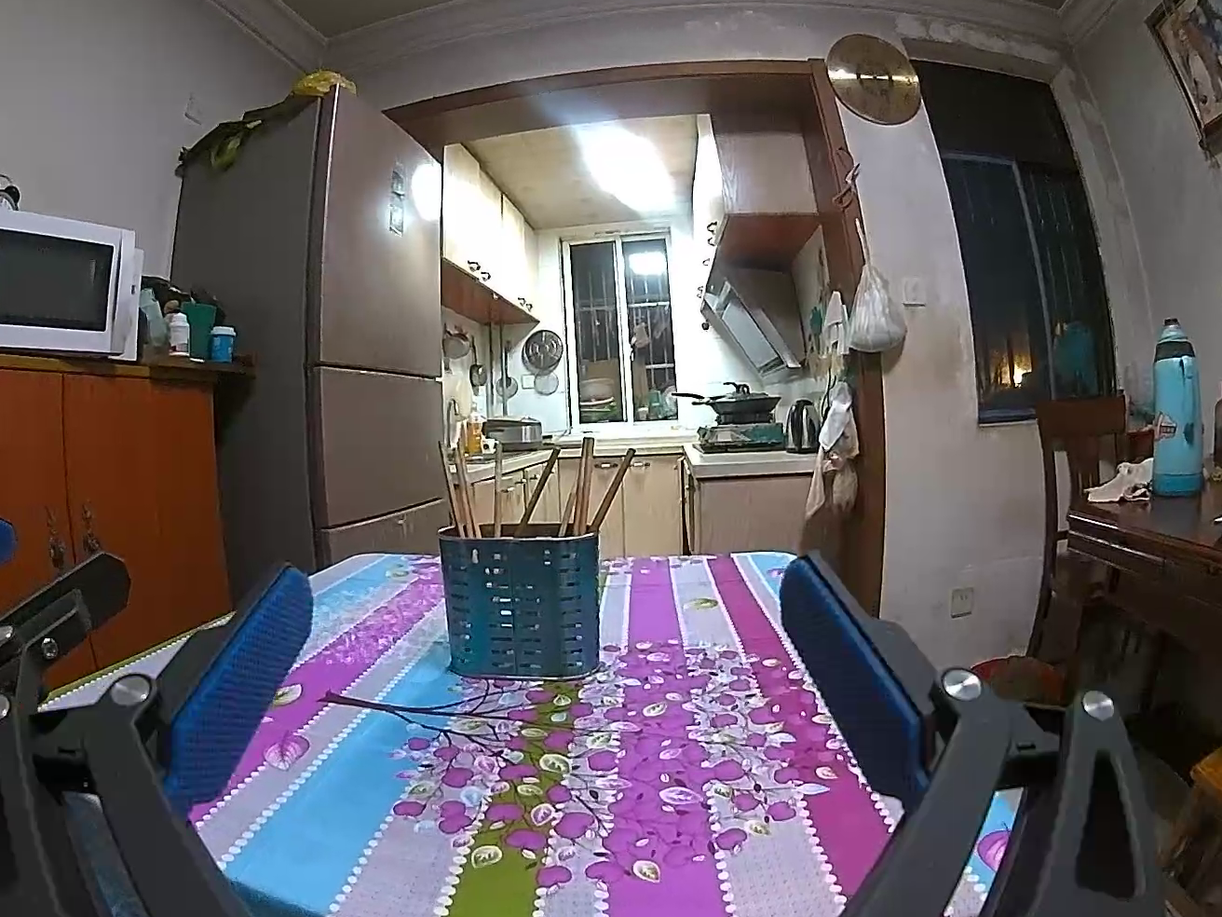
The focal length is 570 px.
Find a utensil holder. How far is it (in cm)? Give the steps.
Location: (525, 589)
Edges: (446, 603), (599, 600)
Apparent size = sqrt((599 - 446)**2 + (603 - 600)**2) = 153 px
Physical size ~ 14.2 cm
Distance from the camera = focal length * physical size / apparent size = 570 * 14.2 / 153 = 52.9 cm
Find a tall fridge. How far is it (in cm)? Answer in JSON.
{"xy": [308, 236], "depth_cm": 116.8}
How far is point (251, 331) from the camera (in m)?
1.22
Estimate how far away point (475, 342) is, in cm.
369.6
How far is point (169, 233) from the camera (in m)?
1.34
